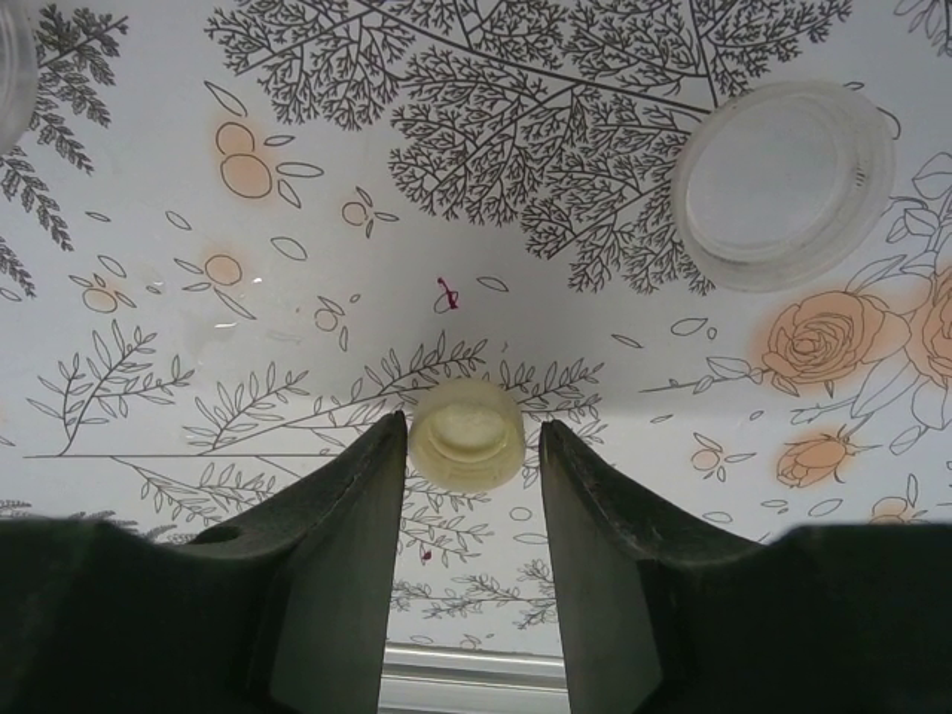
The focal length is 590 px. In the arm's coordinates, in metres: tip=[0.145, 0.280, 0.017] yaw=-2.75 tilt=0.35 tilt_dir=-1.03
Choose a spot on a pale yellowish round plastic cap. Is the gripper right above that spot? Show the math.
Pale yellowish round plastic cap: pixel (467, 435)
Where the gripper would land: (472, 429)
Gap right in the picture ≈ -0.001 m
Gap up in the picture ≈ -0.002 m
Picture right, in the arm's axes = (cos(yaw), sin(yaw)) = (cos(-2.75), sin(-2.75)) = (-0.924, -0.382)
Picture up, in the arm's axes = (-sin(yaw), cos(yaw)) = (0.382, -0.924)
Move = gap right · picture right + gap up · picture up = -0.001 · (-0.924, -0.382) + (-0.002) · (0.382, -0.924) = (0.000, 0.002) m
New position = tip + move = (0.145, 0.280) + (0.000, 0.002) = (0.145, 0.282) m
Distance to move = √(0.000² + 0.002²) = 0.002 m
Lined up (within 0.02 m)? 0.002 < 0.02, so yes
